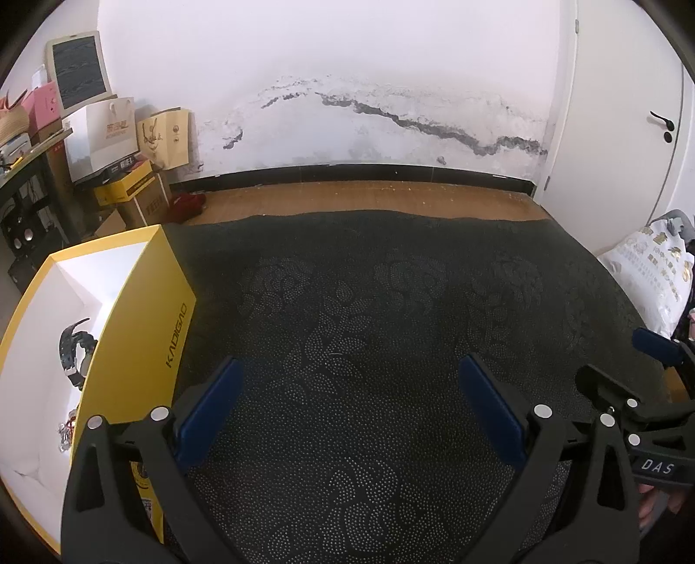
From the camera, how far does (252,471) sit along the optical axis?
15.8cm

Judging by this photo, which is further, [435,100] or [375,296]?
[435,100]

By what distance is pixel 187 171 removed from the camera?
4.419 ft

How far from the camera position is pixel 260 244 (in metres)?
0.35

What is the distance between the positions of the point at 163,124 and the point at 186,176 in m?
0.43

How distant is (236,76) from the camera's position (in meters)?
1.00

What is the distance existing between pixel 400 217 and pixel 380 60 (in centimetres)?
120.5

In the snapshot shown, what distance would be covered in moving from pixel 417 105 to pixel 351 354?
1453mm

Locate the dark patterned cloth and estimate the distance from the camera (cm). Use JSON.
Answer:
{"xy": [369, 304], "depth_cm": 28.2}

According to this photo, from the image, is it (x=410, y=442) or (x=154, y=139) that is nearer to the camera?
(x=410, y=442)

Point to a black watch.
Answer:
(76, 347)

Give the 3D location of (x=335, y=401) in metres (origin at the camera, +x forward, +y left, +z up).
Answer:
(0.207, 0.011, -0.100)

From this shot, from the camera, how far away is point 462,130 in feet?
4.21

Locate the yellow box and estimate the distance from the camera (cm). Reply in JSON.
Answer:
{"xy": [143, 321], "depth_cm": 16.8}

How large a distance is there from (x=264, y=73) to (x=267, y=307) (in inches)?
54.16

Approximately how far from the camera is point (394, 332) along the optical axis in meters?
0.26

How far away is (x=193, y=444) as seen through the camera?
0.06 meters

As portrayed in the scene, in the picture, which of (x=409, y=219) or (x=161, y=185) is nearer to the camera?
(x=409, y=219)

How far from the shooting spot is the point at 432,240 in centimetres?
36.6

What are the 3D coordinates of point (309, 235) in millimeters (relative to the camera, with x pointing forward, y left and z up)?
(367, 55, 64)
